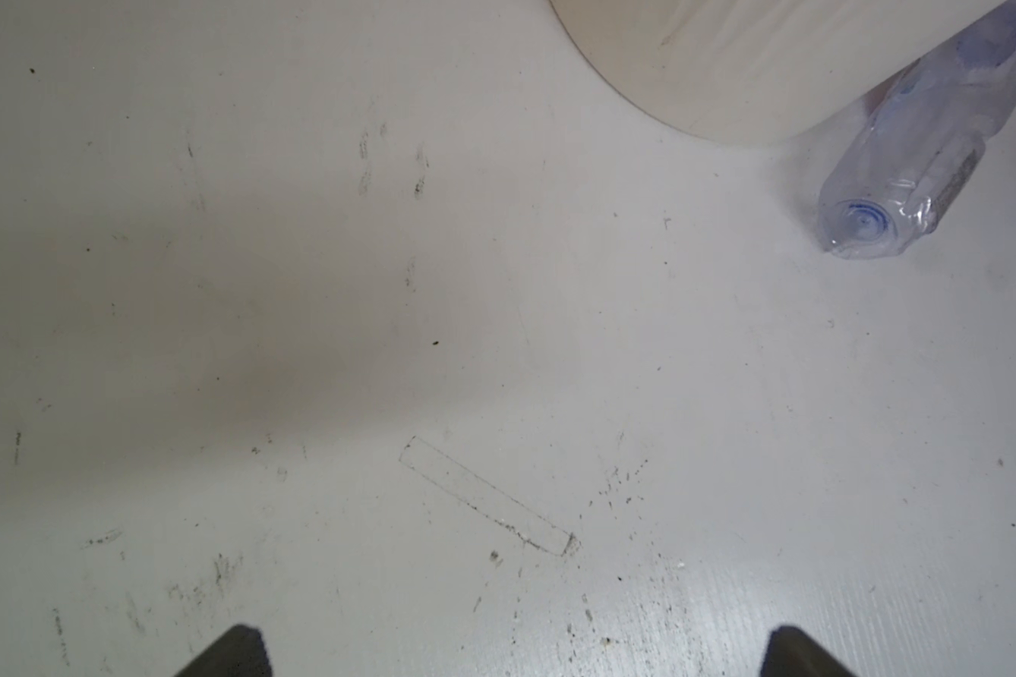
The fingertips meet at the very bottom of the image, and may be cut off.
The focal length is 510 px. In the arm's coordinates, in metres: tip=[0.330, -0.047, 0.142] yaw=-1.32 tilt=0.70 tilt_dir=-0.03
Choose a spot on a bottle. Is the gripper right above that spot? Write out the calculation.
Bottle: at (895, 182)
Where the gripper would land: (448, 554)
Offset right in the picture ≈ 0.199 m
Offset up in the picture ≈ 0.156 m
Picture right, in the arm's axes = (cos(yaw), sin(yaw)) = (cos(-1.32), sin(-1.32)) = (0.248, -0.969)
Picture up, in the arm's axes = (-sin(yaw), cos(yaw)) = (0.969, 0.248)
Move = offset right · picture right + offset up · picture up = 0.199 · (0.248, -0.969) + 0.156 · (0.969, 0.248) = (0.201, -0.154) m
Goal = tip + move = (0.330, -0.047) + (0.201, -0.154) = (0.531, -0.201) m
Length of the move = √(0.201² + (-0.154)²) = 0.253 m
Lined up (within 0.02 m)? 0.253 ≥ 0.02, so no
